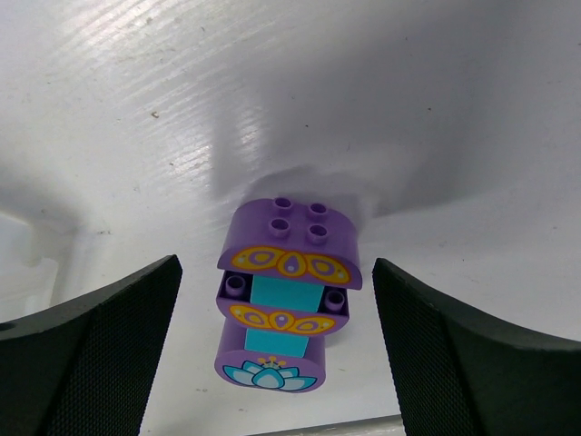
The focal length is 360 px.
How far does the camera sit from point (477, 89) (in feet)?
0.422

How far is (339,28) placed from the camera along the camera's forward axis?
0.120 m

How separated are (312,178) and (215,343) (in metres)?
0.145

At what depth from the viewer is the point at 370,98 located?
13.4 cm

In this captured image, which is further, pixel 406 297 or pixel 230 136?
pixel 230 136

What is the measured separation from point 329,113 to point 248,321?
0.102 metres

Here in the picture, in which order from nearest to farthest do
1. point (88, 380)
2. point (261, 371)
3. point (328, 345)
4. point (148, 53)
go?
1. point (88, 380)
2. point (148, 53)
3. point (261, 371)
4. point (328, 345)

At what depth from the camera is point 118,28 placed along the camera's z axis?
0.413 ft

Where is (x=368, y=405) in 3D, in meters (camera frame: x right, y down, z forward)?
(0.062, 0.145, 0.276)

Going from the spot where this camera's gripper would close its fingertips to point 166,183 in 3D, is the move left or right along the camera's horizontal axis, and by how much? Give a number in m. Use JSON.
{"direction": "left", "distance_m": 0.051}

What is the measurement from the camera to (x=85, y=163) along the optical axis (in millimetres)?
162

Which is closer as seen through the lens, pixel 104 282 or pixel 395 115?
pixel 395 115

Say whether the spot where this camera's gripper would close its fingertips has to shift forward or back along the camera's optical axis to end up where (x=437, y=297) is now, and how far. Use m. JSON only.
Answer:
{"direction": "back", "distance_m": 0.049}

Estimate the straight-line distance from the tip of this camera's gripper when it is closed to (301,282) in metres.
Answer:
0.015

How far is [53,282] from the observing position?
0.177 metres

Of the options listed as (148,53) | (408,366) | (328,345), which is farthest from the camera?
(328,345)

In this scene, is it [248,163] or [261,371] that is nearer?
[248,163]

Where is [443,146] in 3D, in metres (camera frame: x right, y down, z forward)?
(0.062, -0.030, 0.143)

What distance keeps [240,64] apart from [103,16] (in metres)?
0.050

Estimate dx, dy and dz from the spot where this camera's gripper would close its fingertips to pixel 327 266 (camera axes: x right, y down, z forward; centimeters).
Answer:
(2.1, 0.1, -0.4)

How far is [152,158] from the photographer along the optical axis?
15.7cm

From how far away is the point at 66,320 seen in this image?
8.0 centimetres

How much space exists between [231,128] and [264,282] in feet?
0.217

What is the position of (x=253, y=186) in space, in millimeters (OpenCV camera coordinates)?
(-16, -15, 162)

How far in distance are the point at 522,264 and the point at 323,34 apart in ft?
0.483

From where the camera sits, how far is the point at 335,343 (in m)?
0.229

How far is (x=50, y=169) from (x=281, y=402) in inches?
9.20
